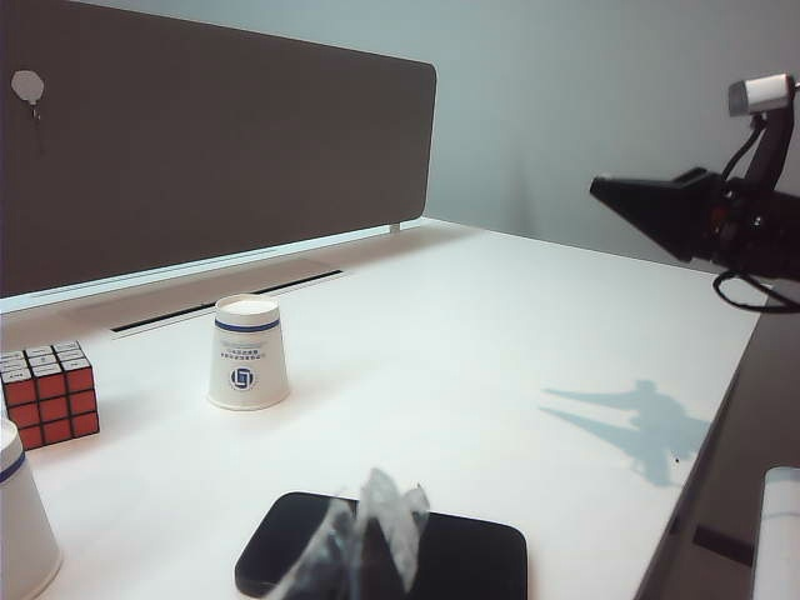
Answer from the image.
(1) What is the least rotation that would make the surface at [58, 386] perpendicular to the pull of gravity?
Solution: 90 degrees.
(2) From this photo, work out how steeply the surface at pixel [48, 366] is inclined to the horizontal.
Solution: 2 degrees.
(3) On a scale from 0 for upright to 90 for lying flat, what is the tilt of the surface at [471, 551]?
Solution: 90 degrees.
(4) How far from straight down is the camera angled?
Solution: 71 degrees.
